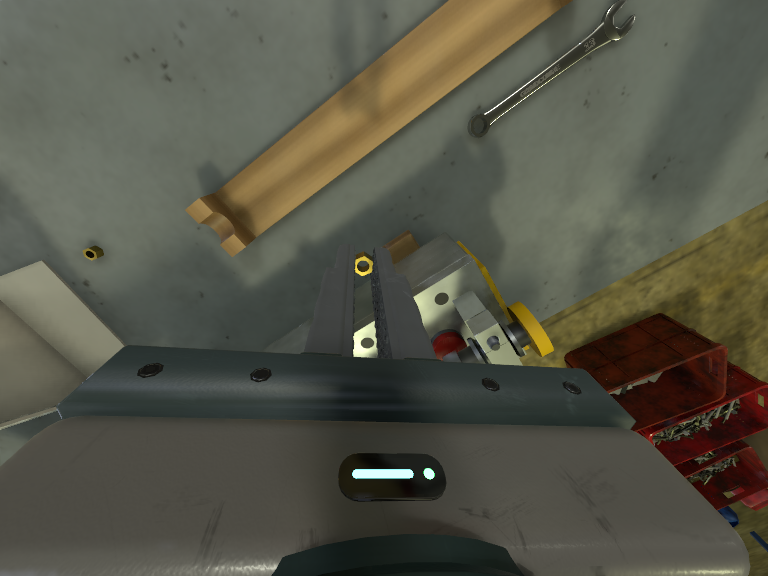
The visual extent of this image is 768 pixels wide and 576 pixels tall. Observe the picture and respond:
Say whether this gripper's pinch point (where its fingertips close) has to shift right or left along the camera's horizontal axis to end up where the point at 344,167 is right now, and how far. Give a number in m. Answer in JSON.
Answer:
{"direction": "left", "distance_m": 0.027}

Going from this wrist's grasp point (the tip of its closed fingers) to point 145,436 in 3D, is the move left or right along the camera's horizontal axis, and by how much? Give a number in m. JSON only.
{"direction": "left", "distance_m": 0.027}

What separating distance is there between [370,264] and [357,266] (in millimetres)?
10

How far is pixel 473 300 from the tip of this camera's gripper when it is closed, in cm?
10.5

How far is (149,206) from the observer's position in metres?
0.316

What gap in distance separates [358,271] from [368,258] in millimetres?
12

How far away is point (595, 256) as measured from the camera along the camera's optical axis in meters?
0.384

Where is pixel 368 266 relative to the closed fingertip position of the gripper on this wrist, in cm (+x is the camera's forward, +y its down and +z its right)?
(-0.3, 0.4, 0.4)

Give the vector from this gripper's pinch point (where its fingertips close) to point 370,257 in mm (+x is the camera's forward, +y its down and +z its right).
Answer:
(-4, -2, 6)

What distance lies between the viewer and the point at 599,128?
1.030 ft

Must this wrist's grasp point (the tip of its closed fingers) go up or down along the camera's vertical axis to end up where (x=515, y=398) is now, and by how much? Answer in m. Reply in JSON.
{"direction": "down", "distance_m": 0.047}

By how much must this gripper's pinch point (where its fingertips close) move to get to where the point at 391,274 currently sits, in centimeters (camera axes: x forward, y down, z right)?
(-4.6, 1.1, 1.9)

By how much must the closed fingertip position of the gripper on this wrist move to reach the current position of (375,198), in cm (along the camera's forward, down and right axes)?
(12.3, -8.4, 0.5)

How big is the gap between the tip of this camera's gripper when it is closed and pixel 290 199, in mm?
160

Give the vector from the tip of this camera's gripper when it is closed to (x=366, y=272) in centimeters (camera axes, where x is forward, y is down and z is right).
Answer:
(-0.6, 0.8, 0.3)

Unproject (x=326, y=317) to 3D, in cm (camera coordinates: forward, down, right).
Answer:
(11.4, 1.2, -2.3)

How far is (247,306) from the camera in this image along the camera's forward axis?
37.9cm

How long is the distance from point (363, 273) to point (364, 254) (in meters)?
0.013

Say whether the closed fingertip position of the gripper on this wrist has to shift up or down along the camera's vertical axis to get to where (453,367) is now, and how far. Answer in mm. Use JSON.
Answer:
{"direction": "down", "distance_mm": 41}

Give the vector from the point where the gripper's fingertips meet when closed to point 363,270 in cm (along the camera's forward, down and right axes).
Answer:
(-0.4, 0.7, 0.1)
